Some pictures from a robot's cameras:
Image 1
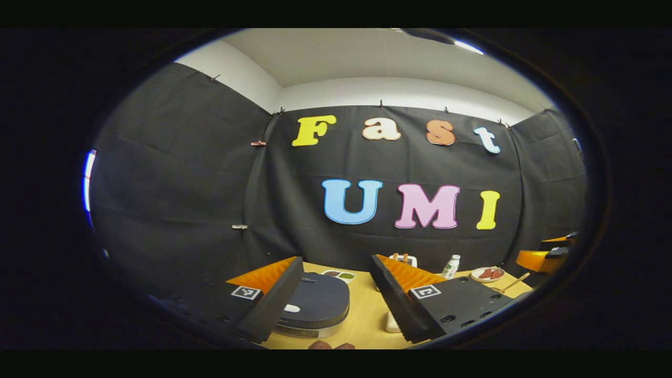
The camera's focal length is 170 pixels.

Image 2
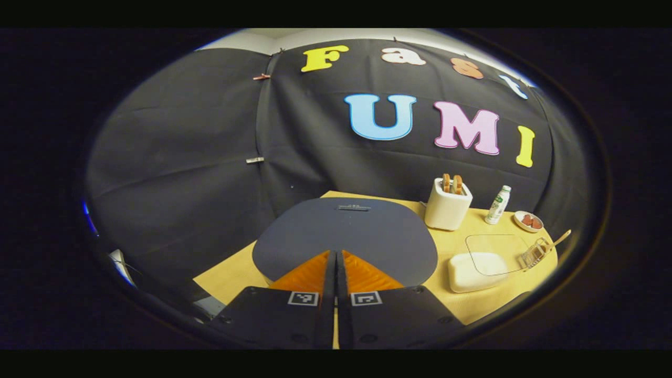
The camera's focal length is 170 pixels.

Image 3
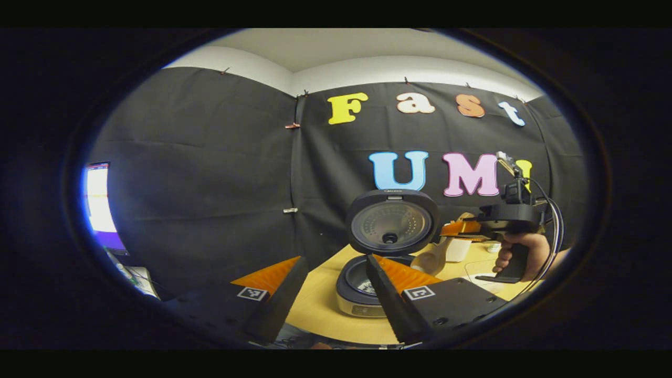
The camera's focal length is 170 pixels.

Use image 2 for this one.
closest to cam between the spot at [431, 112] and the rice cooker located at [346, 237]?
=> the rice cooker located at [346, 237]
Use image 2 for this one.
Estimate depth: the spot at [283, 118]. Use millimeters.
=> 858 millimetres
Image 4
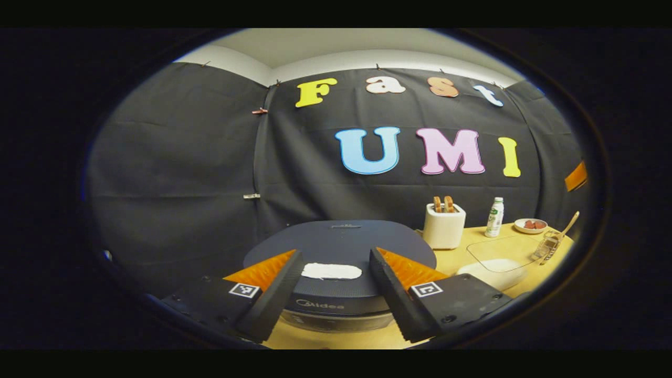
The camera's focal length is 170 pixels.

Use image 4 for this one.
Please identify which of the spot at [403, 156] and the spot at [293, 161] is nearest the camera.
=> the spot at [403, 156]
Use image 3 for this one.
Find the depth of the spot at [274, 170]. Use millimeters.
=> 1017 millimetres
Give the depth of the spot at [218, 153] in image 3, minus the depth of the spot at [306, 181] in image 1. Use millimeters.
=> -333 millimetres
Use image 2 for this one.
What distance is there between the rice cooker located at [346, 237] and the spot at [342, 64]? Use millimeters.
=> 924 millimetres
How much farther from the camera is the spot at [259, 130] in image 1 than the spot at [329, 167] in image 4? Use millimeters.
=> 238 millimetres
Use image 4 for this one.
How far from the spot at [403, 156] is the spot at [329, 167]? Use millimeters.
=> 400 millimetres
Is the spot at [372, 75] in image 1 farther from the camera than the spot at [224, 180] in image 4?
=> yes
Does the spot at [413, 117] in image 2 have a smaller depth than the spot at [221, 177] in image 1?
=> yes
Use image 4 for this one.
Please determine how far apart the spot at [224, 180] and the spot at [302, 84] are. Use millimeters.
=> 870 millimetres
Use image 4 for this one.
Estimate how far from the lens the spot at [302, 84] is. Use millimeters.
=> 914 millimetres
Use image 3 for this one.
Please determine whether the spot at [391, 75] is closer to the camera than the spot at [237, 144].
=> no
